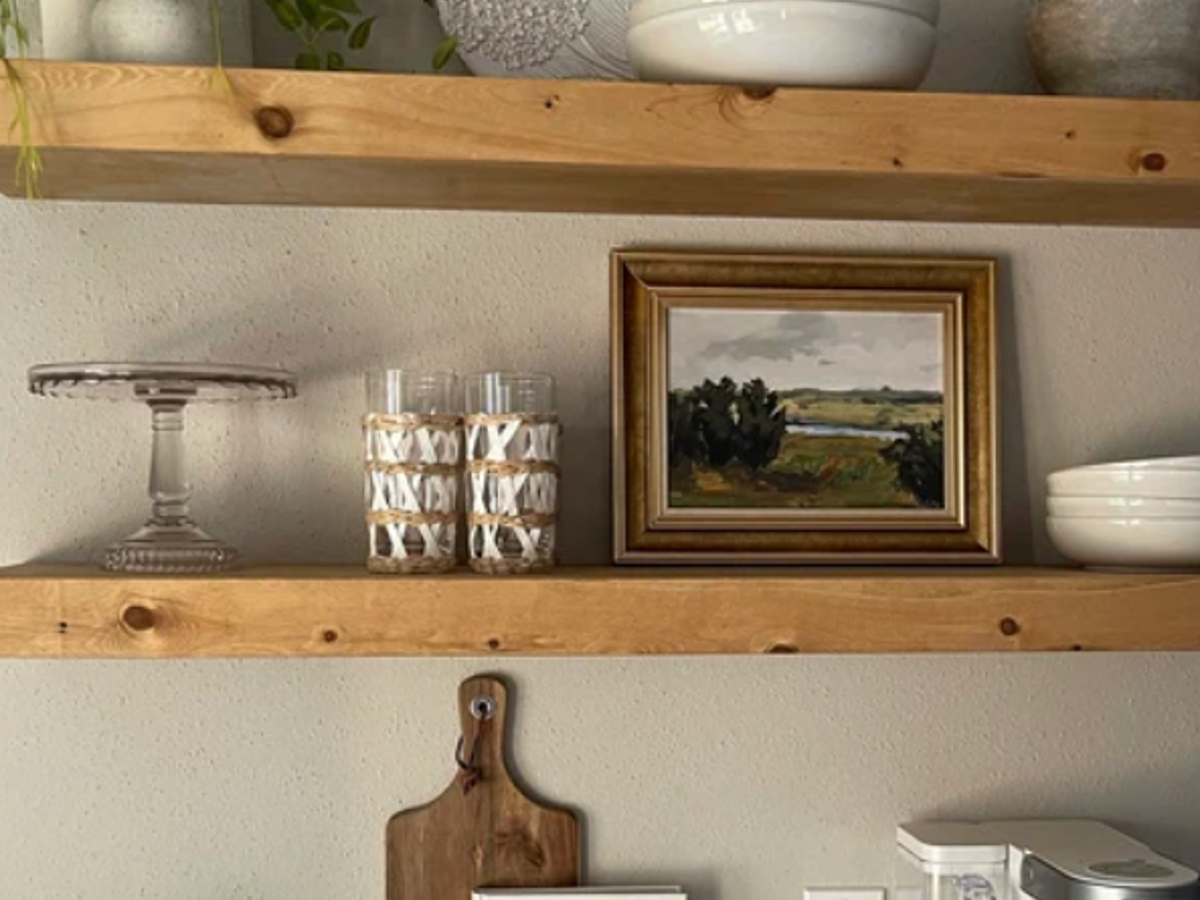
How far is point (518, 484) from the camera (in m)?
1.503
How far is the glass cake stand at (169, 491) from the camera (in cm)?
150.5
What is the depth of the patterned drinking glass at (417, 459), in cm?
150.0
